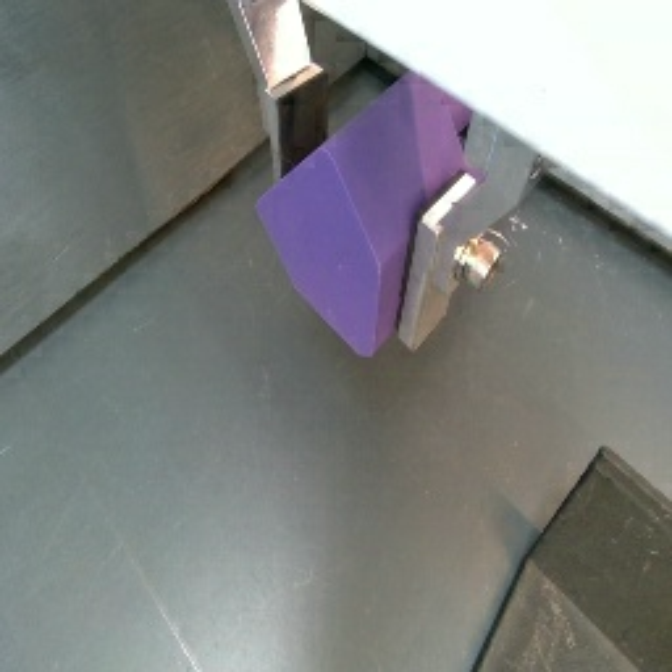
**Question:** Relative to the camera, is the surface at (253,211) nearer than the surface at (169,612)?
**Answer:** Nope

**Question:** Give the depth of the surface at (507,347) relative to the camera. Answer in a sentence.
**Answer:** In this image, the depth of the surface at (507,347) is roughly 19.7cm.

**Question:** what depth is the surface at (337,560) at
Answer in a sentence.
**Answer:** The distance from the camera to the surface at (337,560) is 15.7cm.

**Question:** Could you tell me how far apart the surface at (153,300) and the surface at (253,211) really are? Answer in a sentence.
**Answer:** As the crow flies, the surface at (153,300) to the surface at (253,211) is 6.6cm.

**Question:** Which is nearest the camera out of the surface at (106,106) and the surface at (429,148)? Answer in a sentence.
**Answer:** Comparing how far the surface at (106,106) and the surface at (429,148) are from the camera, the nearer is the surface at (429,148).

**Question:** Estimate the distance from the camera to the surface at (153,300). Answer in a sentence.
**Answer:** The camera sees the surface at (153,300) at a depth of 20.8cm.

